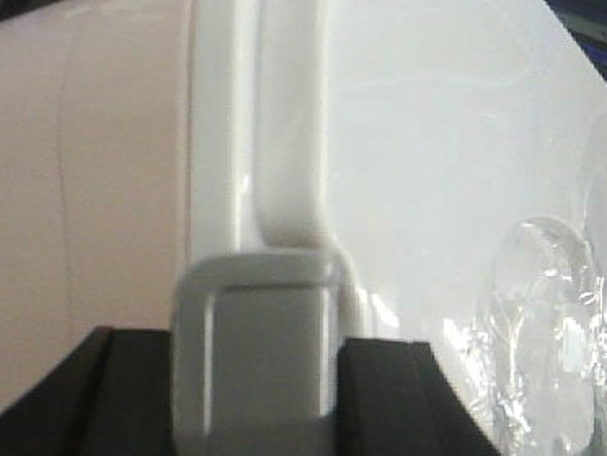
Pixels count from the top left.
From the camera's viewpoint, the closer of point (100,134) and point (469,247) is point (469,247).
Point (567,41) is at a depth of 10.3 inches.
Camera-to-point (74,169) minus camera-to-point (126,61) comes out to 1.5 inches.
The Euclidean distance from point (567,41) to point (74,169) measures 6.5 inches.
